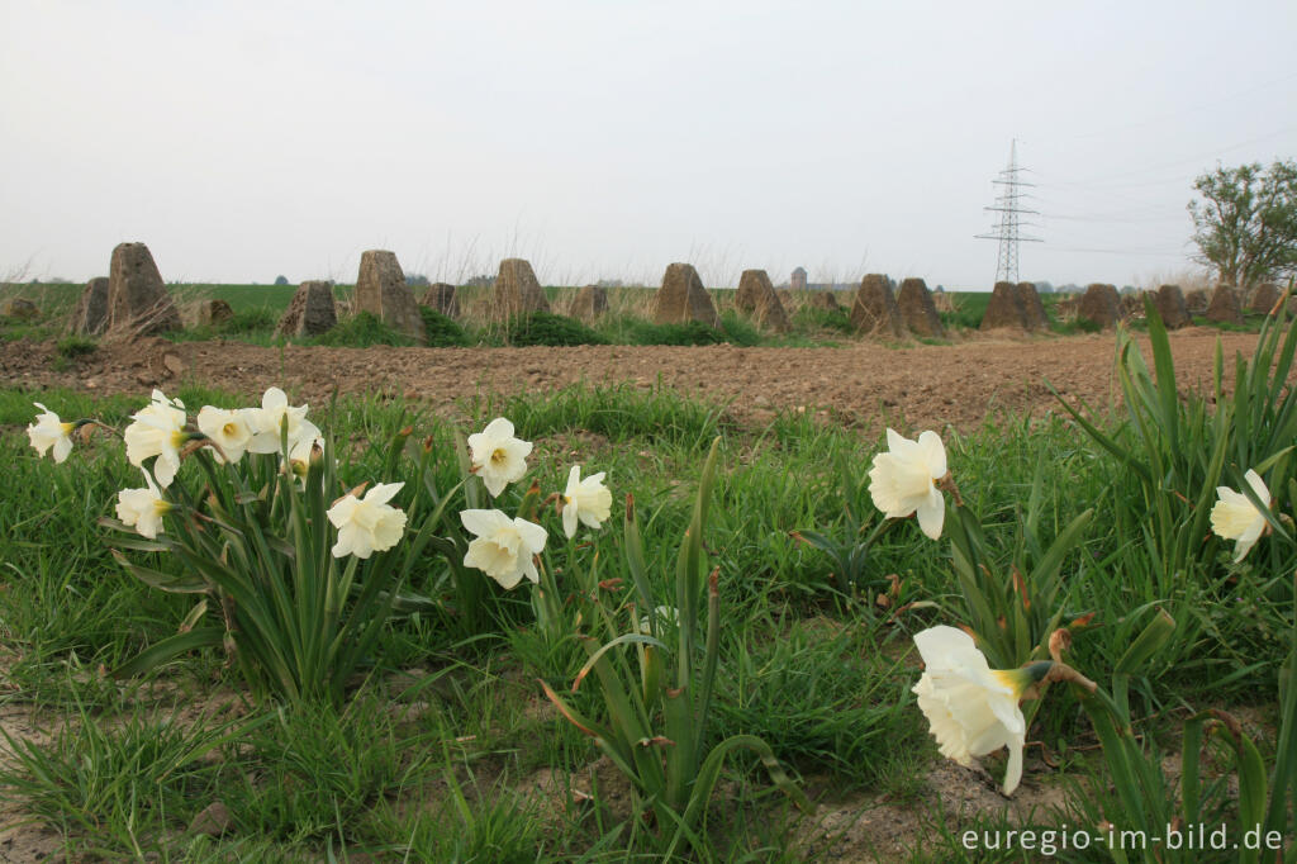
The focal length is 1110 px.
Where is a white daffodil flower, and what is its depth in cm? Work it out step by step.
Pixel: (973, 699)
Edges: (929, 628), (1021, 778)
Span in the image = √((1021 − 929)² + (778 − 628)²) = 176 px
True span ≈ 9.0 cm
Distance = focal length × true span ÷ span in the image = 1110 × 9.0 ÷ 176 = 56.8 cm
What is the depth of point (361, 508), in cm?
67.4
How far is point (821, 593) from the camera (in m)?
0.797
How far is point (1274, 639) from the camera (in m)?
0.727
